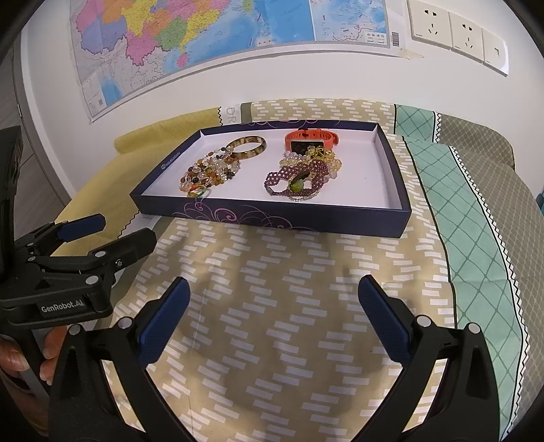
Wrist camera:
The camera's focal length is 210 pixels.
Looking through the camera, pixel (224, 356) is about 4.4 inches away.
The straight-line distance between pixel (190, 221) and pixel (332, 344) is 7.0 inches.
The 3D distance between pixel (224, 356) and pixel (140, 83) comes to 23.8 inches.
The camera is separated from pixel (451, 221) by 6.0 inches.
